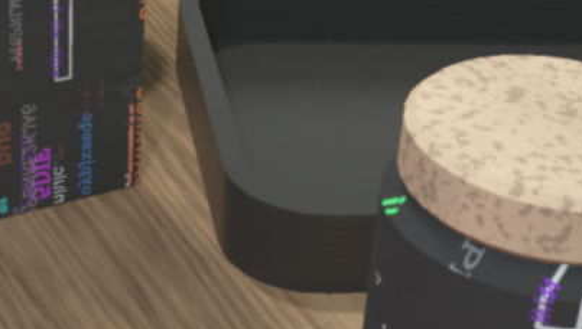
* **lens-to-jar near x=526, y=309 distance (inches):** 11.0
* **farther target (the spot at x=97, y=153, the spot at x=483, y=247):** spot at x=97, y=153
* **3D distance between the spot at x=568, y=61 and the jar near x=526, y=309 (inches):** 2.7
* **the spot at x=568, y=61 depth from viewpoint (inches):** 12.7
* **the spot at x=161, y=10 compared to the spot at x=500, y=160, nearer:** spot at x=500, y=160
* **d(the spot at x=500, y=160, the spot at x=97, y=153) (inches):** 9.9
